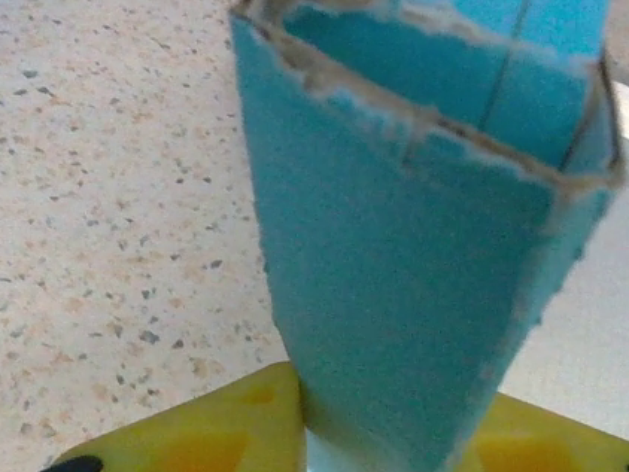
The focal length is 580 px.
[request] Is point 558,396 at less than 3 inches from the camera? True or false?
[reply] false
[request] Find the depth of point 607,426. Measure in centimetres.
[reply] 16.9 centimetres
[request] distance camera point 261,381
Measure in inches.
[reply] 3.4 inches
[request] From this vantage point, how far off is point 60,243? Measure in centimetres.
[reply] 16.7 centimetres
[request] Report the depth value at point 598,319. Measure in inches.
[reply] 7.5 inches
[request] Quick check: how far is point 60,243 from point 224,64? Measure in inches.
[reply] 3.7 inches
